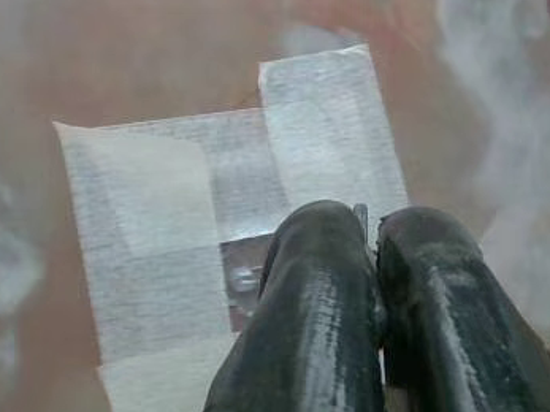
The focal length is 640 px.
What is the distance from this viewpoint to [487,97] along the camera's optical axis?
0.19 m

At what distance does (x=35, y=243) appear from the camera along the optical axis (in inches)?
6.29

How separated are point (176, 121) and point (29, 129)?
35 mm

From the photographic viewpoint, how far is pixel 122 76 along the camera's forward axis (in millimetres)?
160

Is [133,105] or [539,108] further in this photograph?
[539,108]

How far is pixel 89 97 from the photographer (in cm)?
15.9

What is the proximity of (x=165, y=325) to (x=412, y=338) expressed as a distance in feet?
0.37

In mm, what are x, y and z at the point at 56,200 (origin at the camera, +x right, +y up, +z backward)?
(-54, 2, -160)

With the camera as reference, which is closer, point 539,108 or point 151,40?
point 151,40

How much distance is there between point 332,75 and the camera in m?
0.17

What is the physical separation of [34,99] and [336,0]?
0.08m

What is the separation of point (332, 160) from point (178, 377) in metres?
0.07

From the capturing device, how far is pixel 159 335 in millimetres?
170

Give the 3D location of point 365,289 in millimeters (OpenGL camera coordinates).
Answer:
(10, -9, -73)

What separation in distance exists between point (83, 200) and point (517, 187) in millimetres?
127

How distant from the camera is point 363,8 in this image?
0.17 metres

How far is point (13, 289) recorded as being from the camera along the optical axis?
16.0cm

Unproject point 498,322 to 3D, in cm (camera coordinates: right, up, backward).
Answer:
(2.3, -1.2, -6.4)

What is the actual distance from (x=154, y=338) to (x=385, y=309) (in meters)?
0.11

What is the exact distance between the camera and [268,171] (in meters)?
0.17
